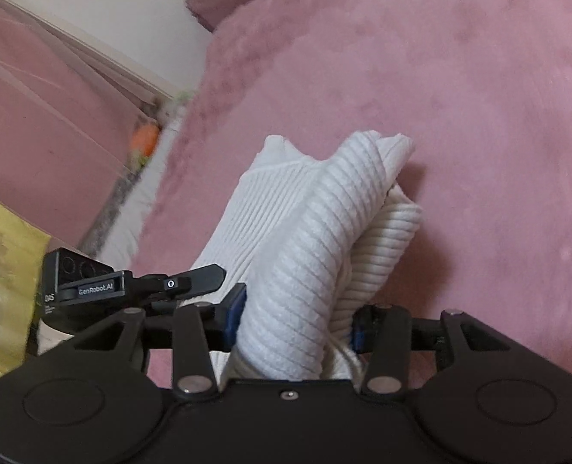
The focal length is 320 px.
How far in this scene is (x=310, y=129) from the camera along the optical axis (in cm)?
40.2

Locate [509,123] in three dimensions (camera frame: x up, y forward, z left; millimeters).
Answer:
(69, 161, -145)

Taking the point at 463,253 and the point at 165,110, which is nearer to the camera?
the point at 463,253

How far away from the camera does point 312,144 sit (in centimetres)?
37.4

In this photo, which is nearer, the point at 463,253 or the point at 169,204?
the point at 463,253

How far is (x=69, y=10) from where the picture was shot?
1.101 m

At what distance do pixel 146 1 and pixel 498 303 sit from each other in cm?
202.7

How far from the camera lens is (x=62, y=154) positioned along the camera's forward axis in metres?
1.137

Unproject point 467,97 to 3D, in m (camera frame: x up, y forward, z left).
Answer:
(0.103, 0.202, -0.140)

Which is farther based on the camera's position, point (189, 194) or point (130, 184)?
point (130, 184)

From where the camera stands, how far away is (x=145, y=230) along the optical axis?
115.3 cm

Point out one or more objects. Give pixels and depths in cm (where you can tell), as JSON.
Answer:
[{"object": "pink panel", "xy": [22, 112]}, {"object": "white ribbed garment", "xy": [314, 241], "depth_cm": 10.3}]

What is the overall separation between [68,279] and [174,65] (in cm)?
154.9

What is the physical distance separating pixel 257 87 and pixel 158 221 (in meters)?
0.565

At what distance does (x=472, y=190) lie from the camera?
168 millimetres

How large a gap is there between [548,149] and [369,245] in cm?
12.7

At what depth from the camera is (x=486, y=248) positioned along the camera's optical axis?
0.145 metres

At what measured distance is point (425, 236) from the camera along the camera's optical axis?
0.602 feet
